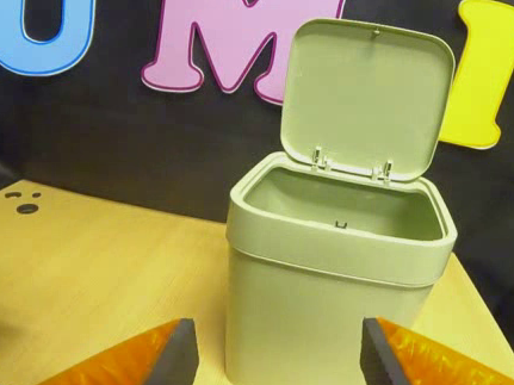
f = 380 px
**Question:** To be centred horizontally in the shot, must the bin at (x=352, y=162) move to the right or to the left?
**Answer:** Left

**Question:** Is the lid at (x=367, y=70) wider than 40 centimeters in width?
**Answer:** No

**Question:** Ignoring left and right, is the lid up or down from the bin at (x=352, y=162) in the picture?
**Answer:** Up

